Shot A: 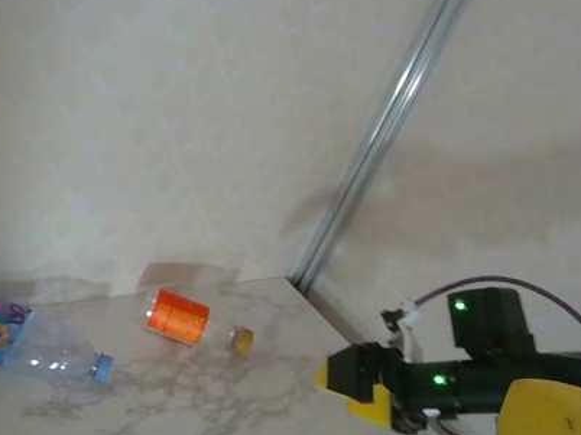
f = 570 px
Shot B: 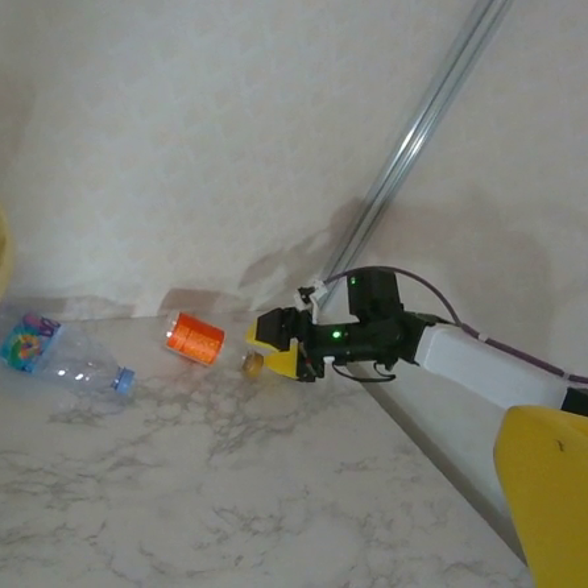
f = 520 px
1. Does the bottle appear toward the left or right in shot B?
Left
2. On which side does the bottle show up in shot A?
Left
